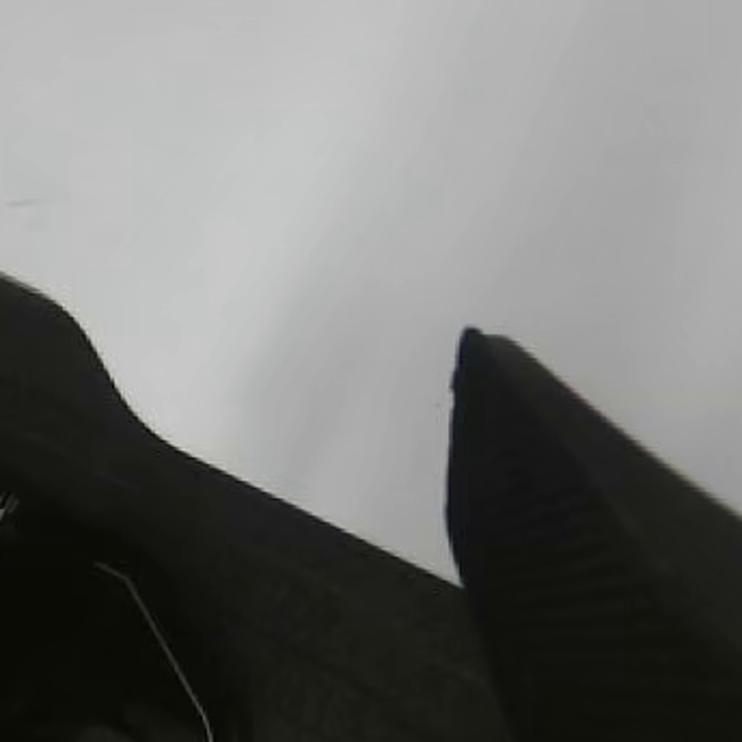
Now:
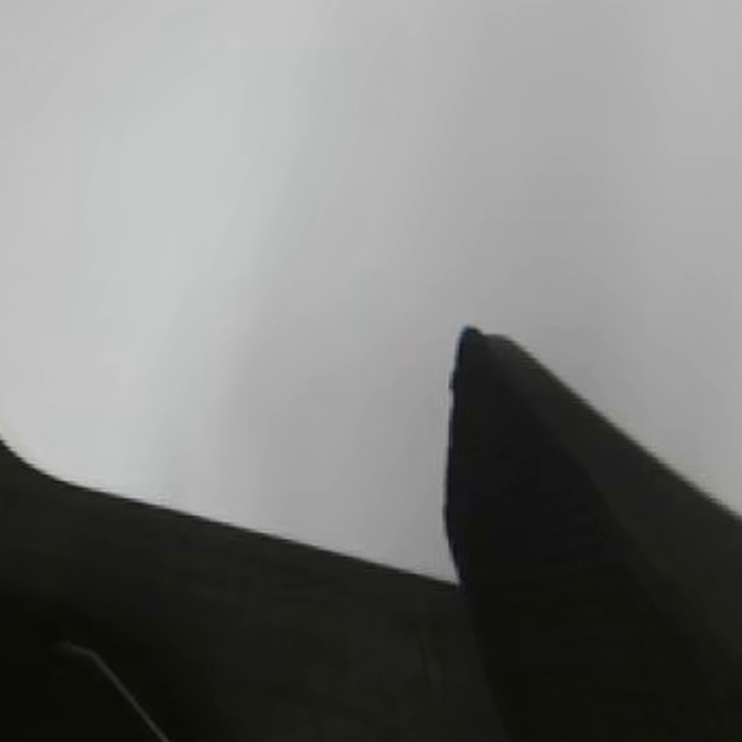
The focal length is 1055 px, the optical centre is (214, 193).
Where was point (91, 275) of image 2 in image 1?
[225, 254]
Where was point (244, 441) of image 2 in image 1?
[349, 445]
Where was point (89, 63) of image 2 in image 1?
[256, 43]
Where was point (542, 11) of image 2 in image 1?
[728, 71]
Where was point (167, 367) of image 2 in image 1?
[285, 359]
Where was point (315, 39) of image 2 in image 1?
[487, 59]
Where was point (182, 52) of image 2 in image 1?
[350, 49]
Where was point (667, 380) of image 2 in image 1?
out of view
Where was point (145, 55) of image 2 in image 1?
[313, 44]
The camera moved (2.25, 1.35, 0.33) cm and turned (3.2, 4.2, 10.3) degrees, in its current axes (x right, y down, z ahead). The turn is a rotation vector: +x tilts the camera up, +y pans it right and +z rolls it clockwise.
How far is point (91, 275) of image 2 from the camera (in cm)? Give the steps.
Same point in image 1: (225, 254)
Lens distortion: small
Corrected for the turn = (225, 254) rotated by (-3.2, -4.2, -10.3) degrees = (164, 317)
Parallax in x = 164 - 91 = 73 px
Pixels from centre = 164 - 214 = -50 px
Depth = (focal length * move right - pixels from centre * move ahead) / parallax = (1055 * 2.25 - (-50) * 0.33) / 73 = (2373.75 - (-16.5)) / 73 = 2390.25 / 73 = 32.7 cm
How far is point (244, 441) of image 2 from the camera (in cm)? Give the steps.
Same point in image 1: (349, 445)
Lens distortion: small
Corrected for the turn = (349, 445) rotated by (-3.2, -4.2, -10.3) degrees = (321, 484)
Parallax in x = 321 - 244 = 77 px
Pixels from centre = 321 - 214 = 107 px
Depth = (focal length * move right - pixels from centre * move ahead) / parallax = (1055 * 2.25 - 107 * 0.33) / 77 = (2373.75 - 35.31) / 77 = 2338.44 / 77 = 30.4 cm
